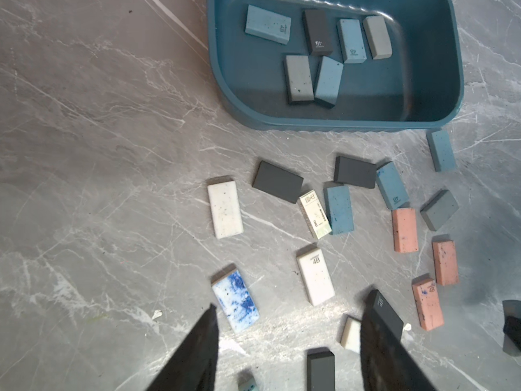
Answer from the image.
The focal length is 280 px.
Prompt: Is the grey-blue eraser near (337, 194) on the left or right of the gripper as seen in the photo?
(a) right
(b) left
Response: a

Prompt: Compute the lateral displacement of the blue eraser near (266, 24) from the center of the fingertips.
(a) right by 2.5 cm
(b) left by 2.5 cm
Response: b

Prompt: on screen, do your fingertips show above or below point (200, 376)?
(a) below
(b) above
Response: b

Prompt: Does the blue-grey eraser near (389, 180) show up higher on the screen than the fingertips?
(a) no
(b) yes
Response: b

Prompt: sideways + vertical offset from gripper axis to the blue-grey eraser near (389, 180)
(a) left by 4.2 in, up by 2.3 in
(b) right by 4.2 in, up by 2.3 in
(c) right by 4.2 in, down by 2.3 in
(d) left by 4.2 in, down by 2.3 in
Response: c

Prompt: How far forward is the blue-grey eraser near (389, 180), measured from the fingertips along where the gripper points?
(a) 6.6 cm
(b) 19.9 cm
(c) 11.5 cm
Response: b

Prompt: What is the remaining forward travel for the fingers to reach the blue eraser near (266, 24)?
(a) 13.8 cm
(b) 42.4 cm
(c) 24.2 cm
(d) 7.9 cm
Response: c

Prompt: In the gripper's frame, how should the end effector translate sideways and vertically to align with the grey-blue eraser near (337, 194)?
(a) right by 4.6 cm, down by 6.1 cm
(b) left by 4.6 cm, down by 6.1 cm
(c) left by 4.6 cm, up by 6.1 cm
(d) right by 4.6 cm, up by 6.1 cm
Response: a

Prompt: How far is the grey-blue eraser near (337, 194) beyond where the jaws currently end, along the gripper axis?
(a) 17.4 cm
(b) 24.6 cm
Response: a

